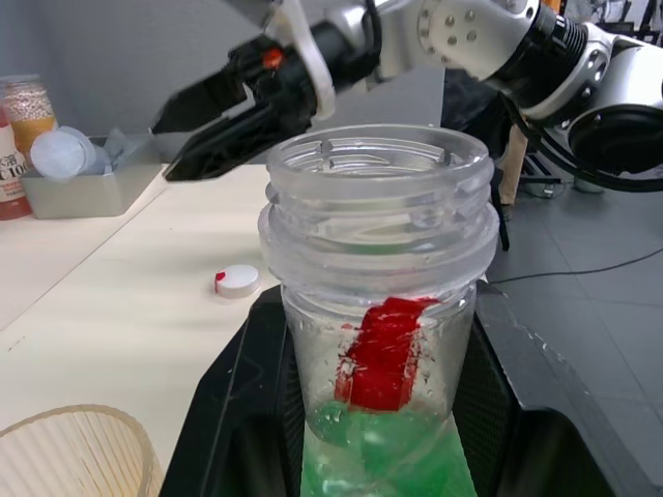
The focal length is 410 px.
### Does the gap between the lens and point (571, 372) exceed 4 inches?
nope

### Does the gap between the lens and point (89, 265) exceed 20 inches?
nope

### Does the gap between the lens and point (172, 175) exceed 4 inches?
yep

